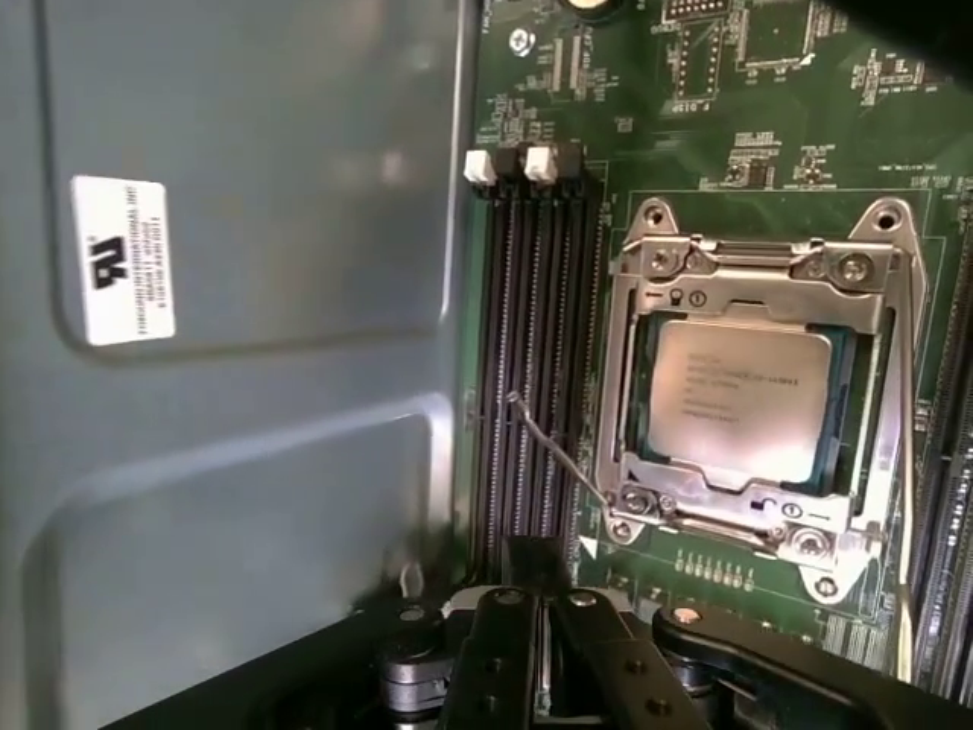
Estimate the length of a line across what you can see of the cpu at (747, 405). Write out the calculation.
Actual span: about 4.4 cm
Edges: (649, 397), (826, 412)
Span in pixels = sqrt((826 - 649)^2 + (412 - 397)^2) = 178 px
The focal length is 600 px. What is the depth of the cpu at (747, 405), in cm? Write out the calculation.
Depth = focal length * actual span / span in pixels = 600 * 4.4 / 178 = 14.8 cm
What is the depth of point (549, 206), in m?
0.178
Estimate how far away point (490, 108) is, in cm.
19.1
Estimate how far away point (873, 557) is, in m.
0.150
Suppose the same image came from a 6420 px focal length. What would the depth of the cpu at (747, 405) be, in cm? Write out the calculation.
Depth = focal length * actual span / span in pixels = 6420 * 4.4 / 178 = 158.7 cm
